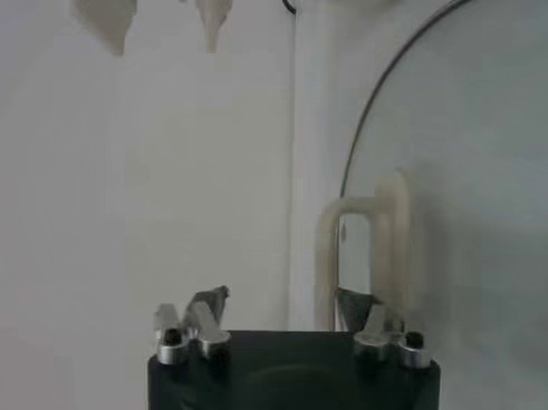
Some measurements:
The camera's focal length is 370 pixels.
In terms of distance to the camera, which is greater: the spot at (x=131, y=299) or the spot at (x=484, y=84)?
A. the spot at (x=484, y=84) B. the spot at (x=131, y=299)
B
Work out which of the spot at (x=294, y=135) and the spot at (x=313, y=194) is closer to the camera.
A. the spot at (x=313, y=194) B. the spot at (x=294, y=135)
A
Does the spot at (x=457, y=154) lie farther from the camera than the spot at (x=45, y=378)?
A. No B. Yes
A
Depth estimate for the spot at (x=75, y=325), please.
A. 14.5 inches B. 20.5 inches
B
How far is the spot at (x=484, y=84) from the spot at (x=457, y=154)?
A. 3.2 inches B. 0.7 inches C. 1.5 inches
C
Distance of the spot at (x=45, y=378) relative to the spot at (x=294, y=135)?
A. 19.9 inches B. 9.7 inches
A
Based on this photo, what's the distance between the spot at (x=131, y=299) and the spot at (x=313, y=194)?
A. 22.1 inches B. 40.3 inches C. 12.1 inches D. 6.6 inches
C
